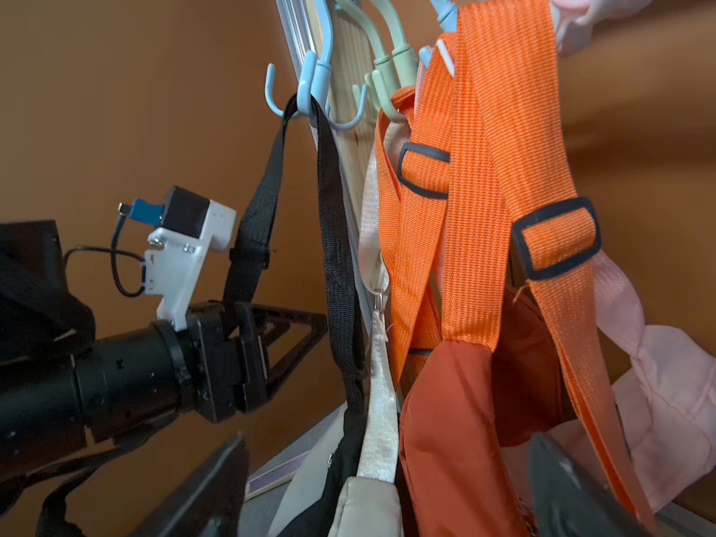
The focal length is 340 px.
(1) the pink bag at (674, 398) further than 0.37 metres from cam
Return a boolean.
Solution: False
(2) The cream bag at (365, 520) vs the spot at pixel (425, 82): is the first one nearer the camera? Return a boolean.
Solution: False
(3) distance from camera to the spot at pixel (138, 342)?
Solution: I'd say 22.8 centimetres.
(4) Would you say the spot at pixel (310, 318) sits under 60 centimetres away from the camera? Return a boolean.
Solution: True
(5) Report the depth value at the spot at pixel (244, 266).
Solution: I'd say 27.3 centimetres.
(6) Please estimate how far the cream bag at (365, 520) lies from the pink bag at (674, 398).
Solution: Roughly 24.3 centimetres.
